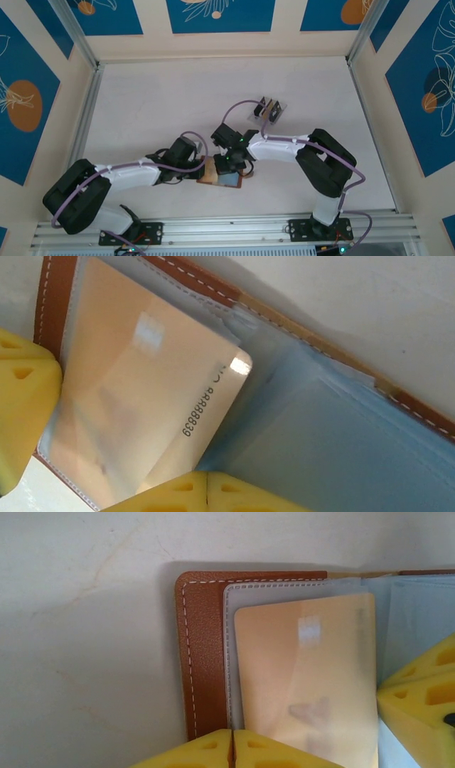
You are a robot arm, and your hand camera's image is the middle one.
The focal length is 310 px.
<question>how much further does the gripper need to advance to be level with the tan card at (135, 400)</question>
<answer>9 mm.</answer>
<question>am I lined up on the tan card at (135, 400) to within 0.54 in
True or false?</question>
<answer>False.</answer>
